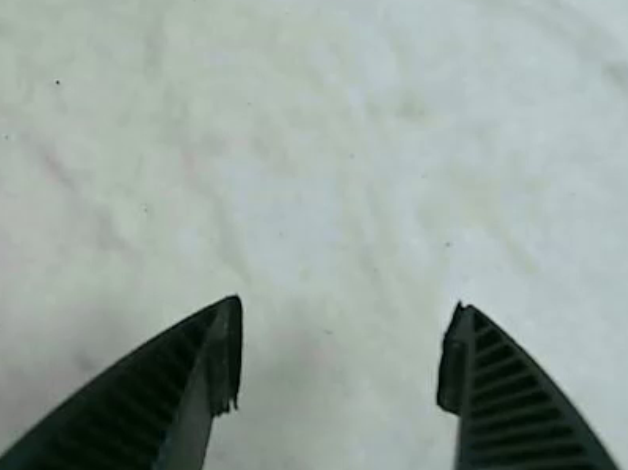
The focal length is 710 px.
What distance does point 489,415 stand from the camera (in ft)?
0.35

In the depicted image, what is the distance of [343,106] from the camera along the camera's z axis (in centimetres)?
22.8

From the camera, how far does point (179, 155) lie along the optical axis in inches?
8.66

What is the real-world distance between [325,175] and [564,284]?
3.04 inches

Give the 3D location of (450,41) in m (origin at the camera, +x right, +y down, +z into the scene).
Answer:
(0.045, -0.064, 0.239)

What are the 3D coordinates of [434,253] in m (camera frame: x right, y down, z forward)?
(0.036, 0.005, 0.213)

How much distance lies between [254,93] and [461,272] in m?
0.09

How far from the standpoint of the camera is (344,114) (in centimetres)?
22.7

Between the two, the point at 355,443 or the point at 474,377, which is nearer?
the point at 474,377

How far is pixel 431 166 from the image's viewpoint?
0.729ft

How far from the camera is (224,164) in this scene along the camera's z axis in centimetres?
21.9

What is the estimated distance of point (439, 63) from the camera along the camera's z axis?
0.23 m

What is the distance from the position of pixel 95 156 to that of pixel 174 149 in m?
0.03

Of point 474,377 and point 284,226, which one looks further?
point 284,226

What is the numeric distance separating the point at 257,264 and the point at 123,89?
7.7 centimetres

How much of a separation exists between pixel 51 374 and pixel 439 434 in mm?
107

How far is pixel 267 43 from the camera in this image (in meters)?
0.24

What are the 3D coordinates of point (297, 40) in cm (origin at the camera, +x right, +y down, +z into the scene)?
(-0.6, -6.5, 23.6)

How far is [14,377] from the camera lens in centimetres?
19.2

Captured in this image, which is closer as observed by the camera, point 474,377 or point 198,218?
point 474,377
